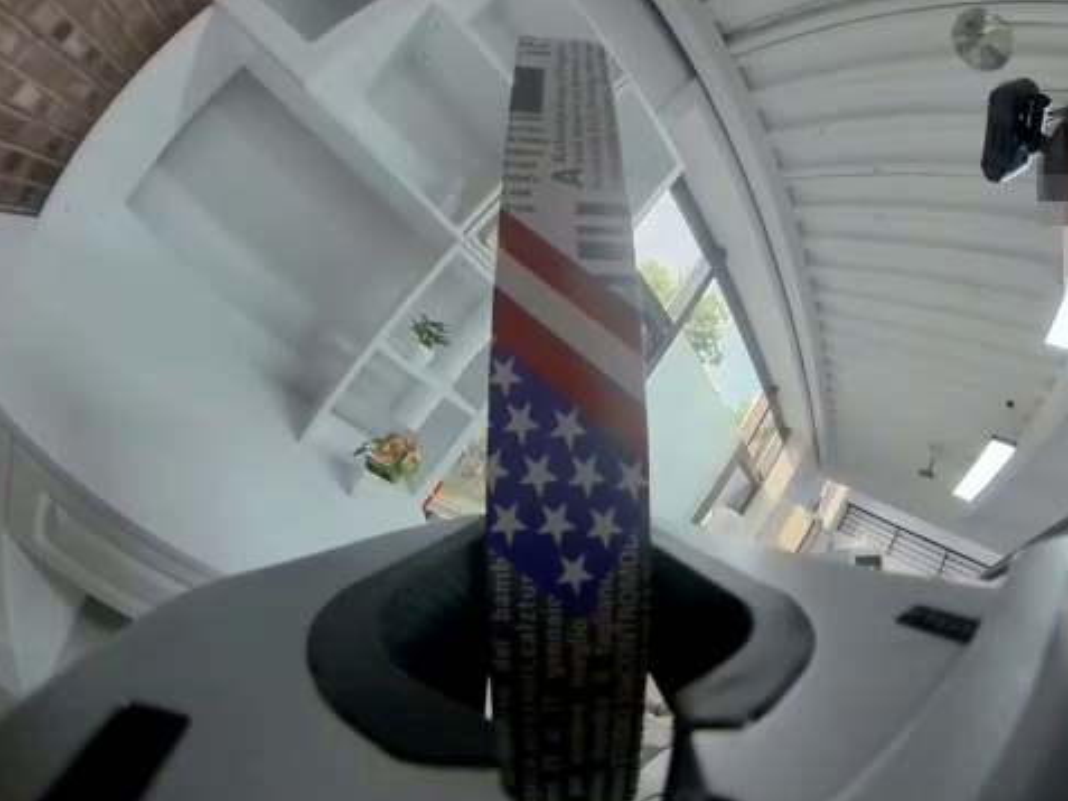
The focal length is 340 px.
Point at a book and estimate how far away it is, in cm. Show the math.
Location: (563, 453)
Edges: (489, 422), (645, 422)
Size in pixels = 645 - 489 = 156 px
Physical size ≈ 4.2 cm
Distance from the camera = focal length * physical size / size in pixels = 340 * 4.2 / 156 = 9.2 cm
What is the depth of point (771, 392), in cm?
306.5
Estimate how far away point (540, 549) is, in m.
0.080
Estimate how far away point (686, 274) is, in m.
2.016
